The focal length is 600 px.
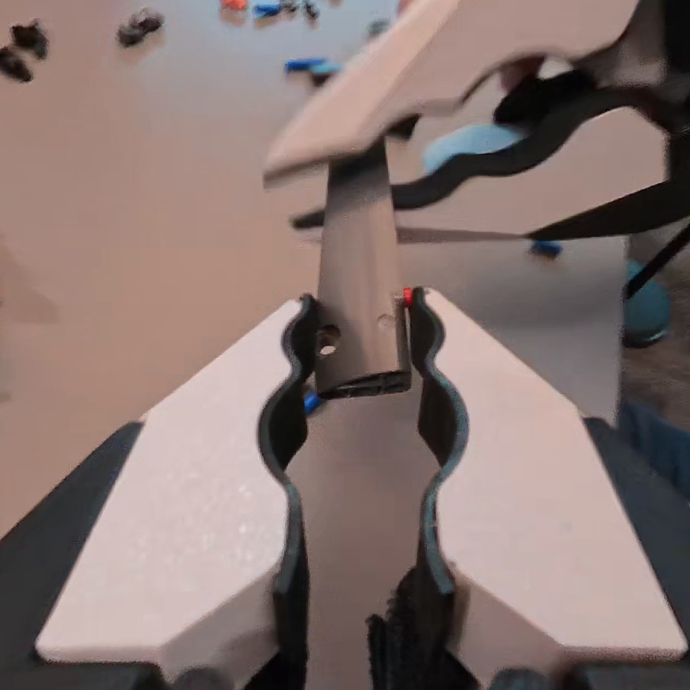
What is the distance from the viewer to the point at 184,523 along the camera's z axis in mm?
77

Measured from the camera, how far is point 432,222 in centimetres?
16.0

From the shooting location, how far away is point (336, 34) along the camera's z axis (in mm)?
379

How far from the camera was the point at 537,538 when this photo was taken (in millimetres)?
73

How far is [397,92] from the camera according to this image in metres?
0.142

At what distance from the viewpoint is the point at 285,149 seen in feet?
0.494

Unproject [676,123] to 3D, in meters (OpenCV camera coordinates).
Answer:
(0.089, -0.059, 0.160)

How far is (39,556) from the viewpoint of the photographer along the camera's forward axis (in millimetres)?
73

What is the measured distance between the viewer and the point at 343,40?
37.7 cm

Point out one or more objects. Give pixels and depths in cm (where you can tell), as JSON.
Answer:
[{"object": "grey table", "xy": [114, 148], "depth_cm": 29.2}, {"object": "small red pin", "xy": [407, 298]}, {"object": "long dark grey Lego panel", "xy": [359, 257], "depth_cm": 14.8}]
